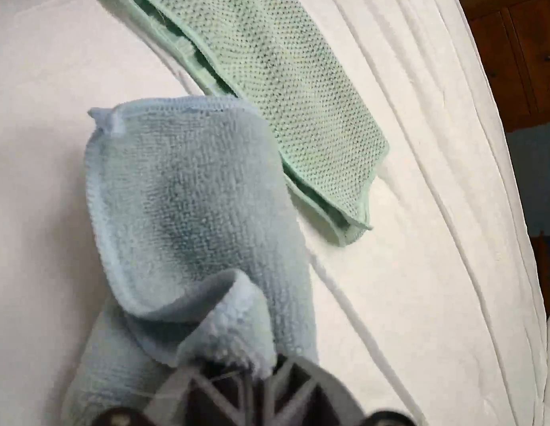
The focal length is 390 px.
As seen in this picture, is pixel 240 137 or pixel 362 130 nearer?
pixel 240 137

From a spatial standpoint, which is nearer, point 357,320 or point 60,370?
point 60,370

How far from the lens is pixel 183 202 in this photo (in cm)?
12.5

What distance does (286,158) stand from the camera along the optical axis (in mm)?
243

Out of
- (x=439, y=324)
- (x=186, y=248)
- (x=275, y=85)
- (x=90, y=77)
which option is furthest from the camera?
(x=439, y=324)

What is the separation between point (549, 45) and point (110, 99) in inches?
72.66

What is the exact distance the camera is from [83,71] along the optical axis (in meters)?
0.164

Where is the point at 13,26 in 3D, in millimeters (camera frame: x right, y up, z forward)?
(-113, 83, 152)

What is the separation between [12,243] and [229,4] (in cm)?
19.7

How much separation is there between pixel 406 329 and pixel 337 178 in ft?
0.504

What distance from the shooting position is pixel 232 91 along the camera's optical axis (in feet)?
0.735

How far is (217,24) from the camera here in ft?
0.729

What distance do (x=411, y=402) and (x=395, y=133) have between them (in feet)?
0.838

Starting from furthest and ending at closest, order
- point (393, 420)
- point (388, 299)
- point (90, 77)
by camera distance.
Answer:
1. point (388, 299)
2. point (90, 77)
3. point (393, 420)

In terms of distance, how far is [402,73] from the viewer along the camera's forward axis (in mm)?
445

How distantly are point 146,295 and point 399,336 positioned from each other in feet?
0.888

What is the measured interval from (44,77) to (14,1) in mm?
51

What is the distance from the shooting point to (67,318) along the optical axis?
0.135 m

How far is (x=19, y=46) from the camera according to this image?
0.489ft

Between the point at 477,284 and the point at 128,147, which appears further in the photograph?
the point at 477,284

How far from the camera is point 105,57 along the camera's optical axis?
175mm

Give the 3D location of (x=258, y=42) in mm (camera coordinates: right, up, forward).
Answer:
(-10, 110, 249)

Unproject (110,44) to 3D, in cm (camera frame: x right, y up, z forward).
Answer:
(-7.8, 8.2, 17.9)
